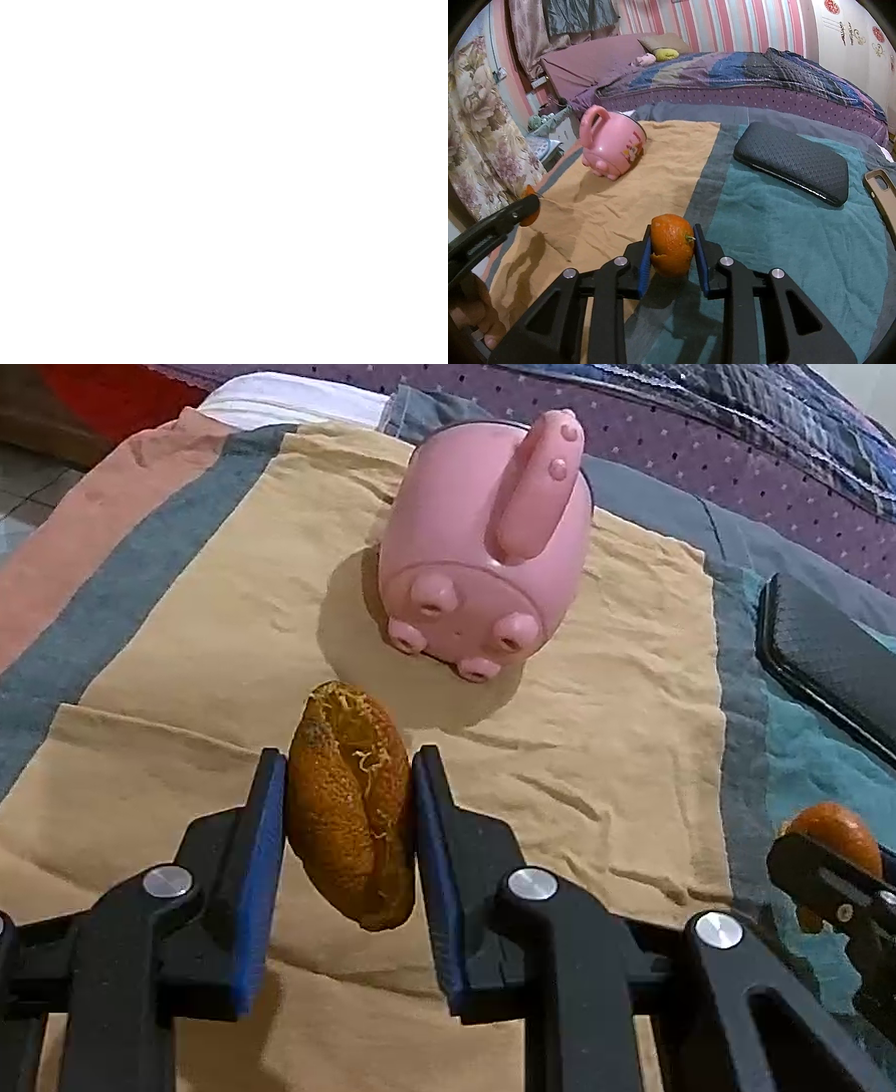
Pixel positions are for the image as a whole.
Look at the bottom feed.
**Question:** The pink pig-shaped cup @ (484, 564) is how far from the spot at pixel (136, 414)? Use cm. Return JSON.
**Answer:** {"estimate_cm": 88.4}

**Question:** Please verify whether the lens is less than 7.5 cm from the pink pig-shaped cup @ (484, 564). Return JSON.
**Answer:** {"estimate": false}

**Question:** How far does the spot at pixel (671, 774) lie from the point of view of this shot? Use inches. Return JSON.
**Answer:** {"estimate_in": 8.8}

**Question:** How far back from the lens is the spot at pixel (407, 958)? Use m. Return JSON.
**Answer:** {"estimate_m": 0.153}

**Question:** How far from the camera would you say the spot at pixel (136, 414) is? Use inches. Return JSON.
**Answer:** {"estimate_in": 30.9}

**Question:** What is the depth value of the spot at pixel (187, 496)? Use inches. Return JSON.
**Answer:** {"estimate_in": 9.2}

